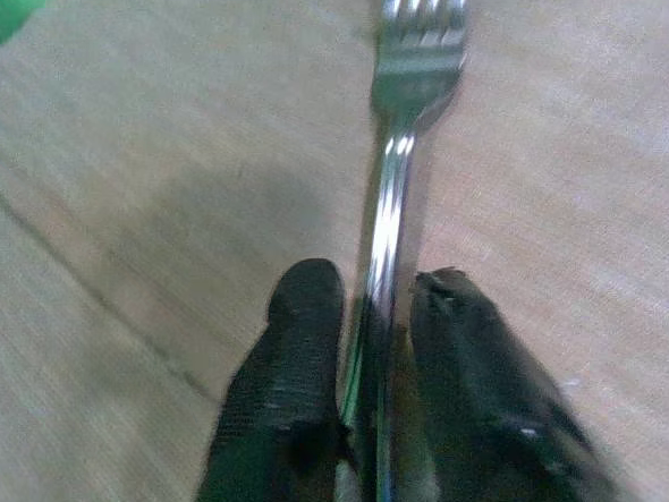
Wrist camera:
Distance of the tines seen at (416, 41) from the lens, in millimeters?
131 mm from the camera.
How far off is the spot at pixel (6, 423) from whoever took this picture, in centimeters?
I'd say 14.3 cm.
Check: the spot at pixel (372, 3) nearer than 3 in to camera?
Nope.
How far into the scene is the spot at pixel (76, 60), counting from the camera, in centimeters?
Around 19.0 cm.
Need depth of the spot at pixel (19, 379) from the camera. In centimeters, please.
Close to 14.8 cm.
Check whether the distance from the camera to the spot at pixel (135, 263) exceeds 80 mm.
Yep.
